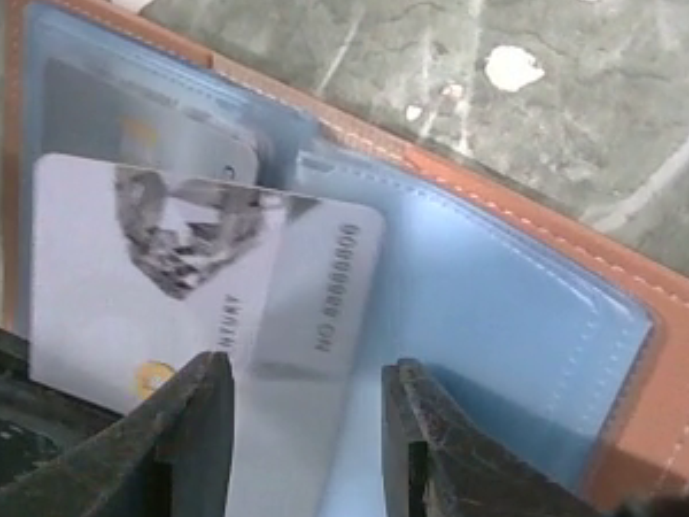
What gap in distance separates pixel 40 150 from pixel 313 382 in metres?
0.078

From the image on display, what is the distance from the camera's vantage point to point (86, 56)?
6.65 inches

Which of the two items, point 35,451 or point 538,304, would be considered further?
point 35,451

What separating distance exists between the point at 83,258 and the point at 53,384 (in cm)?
2.6

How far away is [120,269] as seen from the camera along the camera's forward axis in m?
0.147

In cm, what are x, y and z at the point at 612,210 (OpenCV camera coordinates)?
(3.7, -0.7, 12.5)

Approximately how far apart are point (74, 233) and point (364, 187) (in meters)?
0.047

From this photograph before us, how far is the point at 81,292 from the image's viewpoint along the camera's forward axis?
0.150 meters

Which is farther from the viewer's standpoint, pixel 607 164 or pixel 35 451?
pixel 35 451

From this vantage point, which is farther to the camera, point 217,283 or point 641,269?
point 217,283

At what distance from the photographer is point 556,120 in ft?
0.415

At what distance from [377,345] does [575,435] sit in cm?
3.6

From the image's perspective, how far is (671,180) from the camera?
0.389 ft

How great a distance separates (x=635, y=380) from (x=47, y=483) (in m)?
0.079

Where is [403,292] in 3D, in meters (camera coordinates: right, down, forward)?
(0.009, 0.006, 0.146)

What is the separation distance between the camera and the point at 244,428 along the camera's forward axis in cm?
16.1

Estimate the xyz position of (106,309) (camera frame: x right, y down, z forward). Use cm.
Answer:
(-4.0, 0.8, 15.1)

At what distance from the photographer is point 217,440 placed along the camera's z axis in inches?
4.76

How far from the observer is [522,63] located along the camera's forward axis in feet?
0.419

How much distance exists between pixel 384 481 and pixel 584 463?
0.113ft

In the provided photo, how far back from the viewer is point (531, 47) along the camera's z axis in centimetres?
12.6
